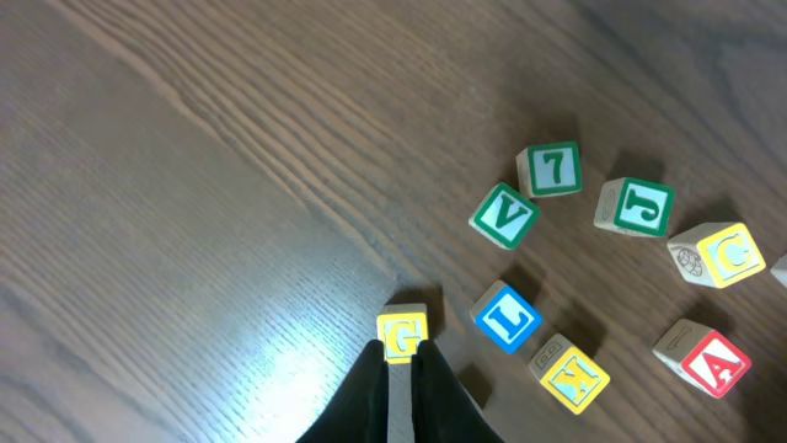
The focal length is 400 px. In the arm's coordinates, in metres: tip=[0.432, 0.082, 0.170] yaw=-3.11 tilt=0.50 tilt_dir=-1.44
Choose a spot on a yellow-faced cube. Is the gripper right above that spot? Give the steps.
Yellow-faced cube: pixel (402, 330)
Where the gripper would land: (408, 282)
Offset right in the image ≈ -0.003 m
Offset up in the image ≈ -0.026 m
Image right, in the arm's axes = (cos(yaw), sin(yaw)) = (cos(-3.11), sin(-3.11)) = (-1.000, -0.032)
Image up, in the arm's axes = (-sin(yaw), cos(yaw)) = (0.032, -1.000)
Move = offset right × image right + offset up × image up = -0.003 × (-1.000, -0.032) + (-0.026) × (0.032, -1.000) = (0.002, 0.026) m
Target = tip + move = (0.432, 0.082) + (0.002, 0.026) = (0.434, 0.108) m
Distance to move = √(0.002² + 0.026²) = 0.026 m
Lined up (within 0.02 m)? 0.026 ≥ 0.02, so no
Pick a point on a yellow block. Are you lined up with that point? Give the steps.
Yellow block: pixel (731, 256)
Where the gripper would land: (408, 282)
Offset right in the image ≈ 0.187 m
Offset up in the image ≈ 0.021 m
Image right, in the arm's axes = (cos(yaw), sin(yaw)) = (cos(-3.11), sin(-3.11)) = (-1.000, -0.032)
Image up, in the arm's axes = (-sin(yaw), cos(yaw)) = (0.032, -1.000)
Move = offset right × image right + offset up × image up = 0.187 × (-1.000, -0.032) + 0.021 × (0.032, -1.000) = (-0.186, -0.027) m
Target = tip + move = (0.432, 0.082) + (-0.186, -0.027) = (0.246, 0.055) m
Distance to move = √((-0.186)² + (-0.027)²) = 0.188 m
Lined up (within 0.02 m)? 0.188 ≥ 0.02, so no
